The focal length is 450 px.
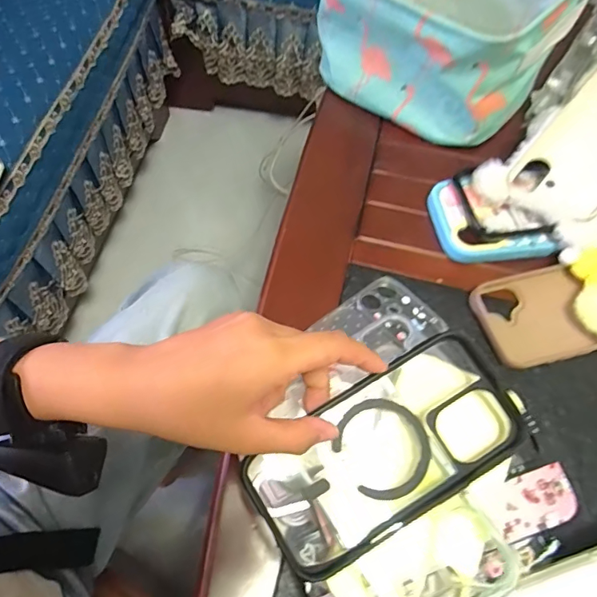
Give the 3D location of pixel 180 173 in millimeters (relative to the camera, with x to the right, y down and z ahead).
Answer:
(-284, -289, 1039)

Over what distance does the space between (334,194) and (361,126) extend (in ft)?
0.311

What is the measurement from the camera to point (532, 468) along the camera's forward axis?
0.986 feet

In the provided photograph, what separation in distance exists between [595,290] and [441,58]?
22.7 cm

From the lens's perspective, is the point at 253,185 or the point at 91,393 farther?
the point at 253,185

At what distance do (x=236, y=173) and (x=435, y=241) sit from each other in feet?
2.186

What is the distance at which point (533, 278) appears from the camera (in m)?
0.421

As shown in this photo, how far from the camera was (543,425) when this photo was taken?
0.369 meters

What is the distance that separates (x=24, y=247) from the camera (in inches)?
25.10

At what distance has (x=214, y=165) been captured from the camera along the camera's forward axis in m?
1.026

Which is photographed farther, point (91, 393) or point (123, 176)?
point (123, 176)

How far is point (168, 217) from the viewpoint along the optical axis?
1.004m

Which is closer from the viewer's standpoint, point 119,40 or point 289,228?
point 289,228

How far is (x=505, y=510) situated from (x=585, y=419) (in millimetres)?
129

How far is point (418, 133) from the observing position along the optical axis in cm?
49.0

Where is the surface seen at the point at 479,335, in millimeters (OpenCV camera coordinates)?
(142, 31, 400)

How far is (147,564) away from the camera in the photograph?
2.333 ft

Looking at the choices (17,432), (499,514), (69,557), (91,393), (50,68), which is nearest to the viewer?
(91,393)

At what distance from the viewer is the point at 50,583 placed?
318 mm

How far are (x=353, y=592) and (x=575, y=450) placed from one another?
0.209m

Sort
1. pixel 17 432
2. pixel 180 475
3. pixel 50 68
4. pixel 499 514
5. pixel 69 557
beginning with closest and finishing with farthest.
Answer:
1. pixel 17 432
2. pixel 499 514
3. pixel 69 557
4. pixel 50 68
5. pixel 180 475

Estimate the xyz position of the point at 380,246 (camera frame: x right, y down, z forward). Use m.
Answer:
(0.068, -0.046, 0.431)
